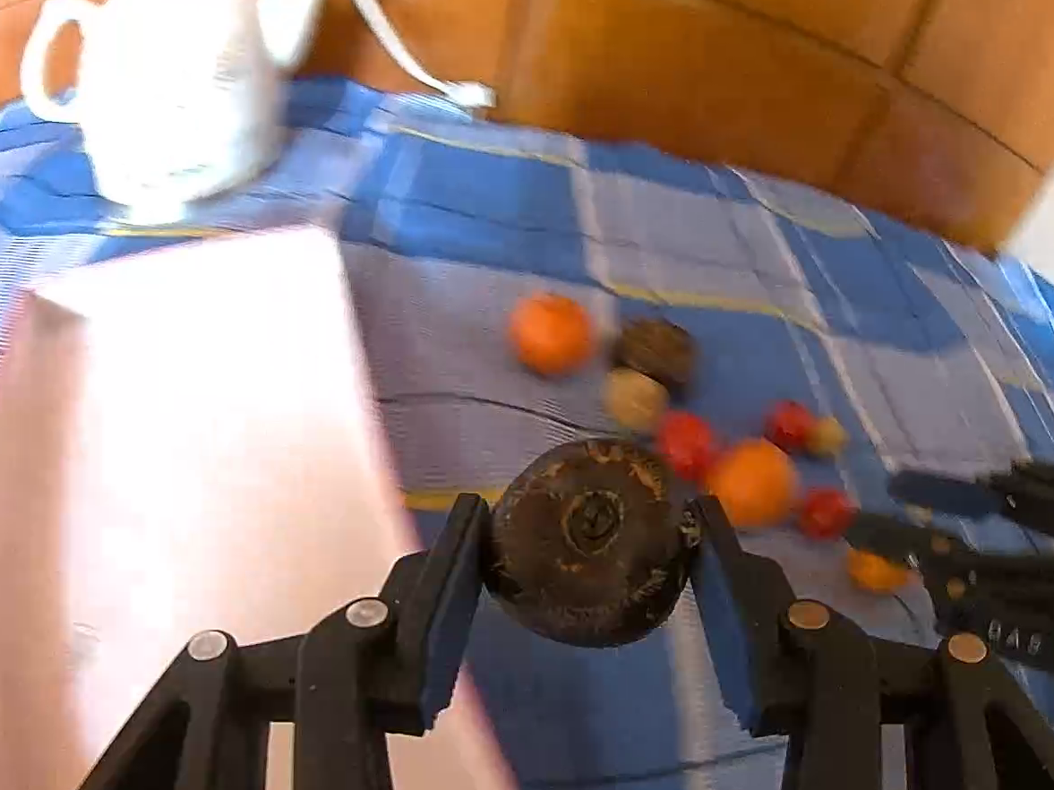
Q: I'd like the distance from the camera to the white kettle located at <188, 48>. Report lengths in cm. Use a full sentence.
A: The depth of the white kettle located at <188, 48> is 21.8 centimetres.
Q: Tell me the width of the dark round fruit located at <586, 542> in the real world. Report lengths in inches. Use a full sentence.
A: The dark round fruit located at <586, 542> is approximately 1.5 inches in width.
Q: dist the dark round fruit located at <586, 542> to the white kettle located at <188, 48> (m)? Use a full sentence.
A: The segment joining the dark round fruit located at <586, 542> and the white kettle located at <188, 48> has a length of 0.338 metres.
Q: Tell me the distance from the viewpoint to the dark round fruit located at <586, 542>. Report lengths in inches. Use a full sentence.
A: The distance from the camera to the dark round fruit located at <586, 542> is 3.8 inches.
